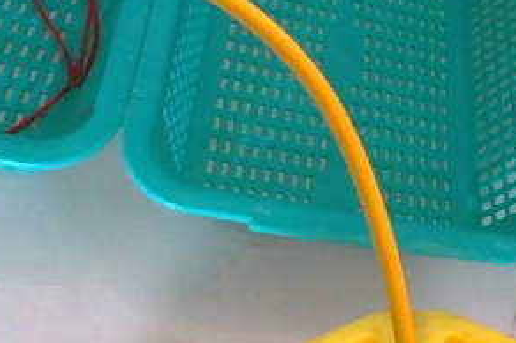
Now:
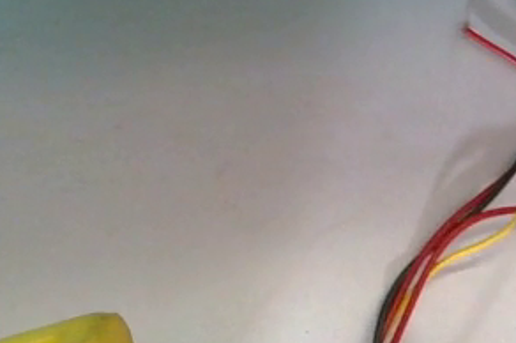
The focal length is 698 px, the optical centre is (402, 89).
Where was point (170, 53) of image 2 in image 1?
[315, 324]
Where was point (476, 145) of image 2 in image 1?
out of view
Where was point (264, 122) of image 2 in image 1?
out of view
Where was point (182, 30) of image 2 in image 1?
[325, 309]
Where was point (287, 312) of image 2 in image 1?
out of view
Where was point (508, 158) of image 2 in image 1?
out of view
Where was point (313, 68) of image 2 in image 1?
out of view
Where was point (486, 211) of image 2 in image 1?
out of view
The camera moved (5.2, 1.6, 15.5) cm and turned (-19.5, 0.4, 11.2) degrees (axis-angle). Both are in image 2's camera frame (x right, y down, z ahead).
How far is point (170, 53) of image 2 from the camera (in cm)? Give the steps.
In image 1: (315, 324)
Lens distortion: small
Without the rotation = (315, 324) rotated by (19.5, -0.4, -11.2) degrees = (337, 92)
Shift in x = 337 − 170 = 167 px
Pixels from centre = 337 − 402 = -65 px
Depth = (focal length × move right − pixels from centre × move ahead) ÷ shift = (698 × 5.2 − (-65) × 15.5) ÷ 167 = (3629.6 − (-1007.5)) ÷ 167 = 4637.1 ÷ 167 = 27.8 cm
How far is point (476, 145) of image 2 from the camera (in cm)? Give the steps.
In image 1: out of view, so can't triangulate
Depth ≈ 30.9 cm
